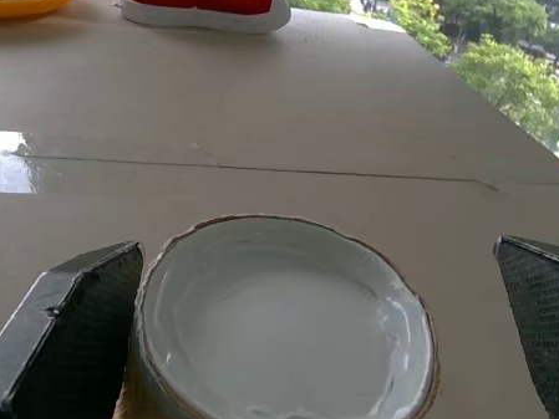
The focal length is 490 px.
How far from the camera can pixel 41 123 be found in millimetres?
303

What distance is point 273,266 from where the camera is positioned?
3.70 inches

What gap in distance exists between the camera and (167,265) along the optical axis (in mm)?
86

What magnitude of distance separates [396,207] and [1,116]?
0.812ft

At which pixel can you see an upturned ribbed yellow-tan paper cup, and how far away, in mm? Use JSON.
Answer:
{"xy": [277, 388], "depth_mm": 74}

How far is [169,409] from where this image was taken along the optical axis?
0.226ft

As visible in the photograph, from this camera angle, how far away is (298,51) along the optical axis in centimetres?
55.1

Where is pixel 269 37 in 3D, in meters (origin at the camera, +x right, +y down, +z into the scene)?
(-0.012, -0.197, 0.573)

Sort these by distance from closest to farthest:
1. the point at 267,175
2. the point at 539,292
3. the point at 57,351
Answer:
1. the point at 57,351
2. the point at 539,292
3. the point at 267,175

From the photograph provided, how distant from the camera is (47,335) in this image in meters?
0.063

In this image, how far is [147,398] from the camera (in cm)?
7.3

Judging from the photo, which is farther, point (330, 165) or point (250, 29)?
point (250, 29)

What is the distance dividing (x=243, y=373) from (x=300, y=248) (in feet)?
0.098

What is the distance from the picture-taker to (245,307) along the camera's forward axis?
8.7 cm

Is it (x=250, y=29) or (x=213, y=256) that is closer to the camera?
(x=213, y=256)

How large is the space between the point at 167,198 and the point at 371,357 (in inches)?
7.81

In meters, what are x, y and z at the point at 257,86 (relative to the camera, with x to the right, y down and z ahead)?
(-0.020, -0.106, 0.431)

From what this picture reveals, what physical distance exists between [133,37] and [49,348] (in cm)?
46.9
